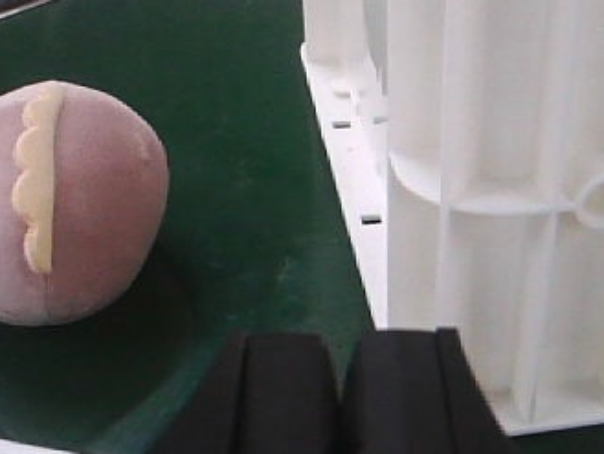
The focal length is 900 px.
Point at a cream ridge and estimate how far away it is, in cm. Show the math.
Pixel: (43, 201)
Opposite edges: (28, 266), (41, 90)
Apparent size = √((41 − 28)² + (266 − 90)²) = 176 px
Physical size ≈ 5.5 cm
Distance from the camera = focal length × physical size ÷ apparent size = 900 × 5.5 ÷ 176 = 28.1 cm
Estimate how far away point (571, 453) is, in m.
0.27
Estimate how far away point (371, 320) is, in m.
0.32
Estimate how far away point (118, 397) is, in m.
0.29
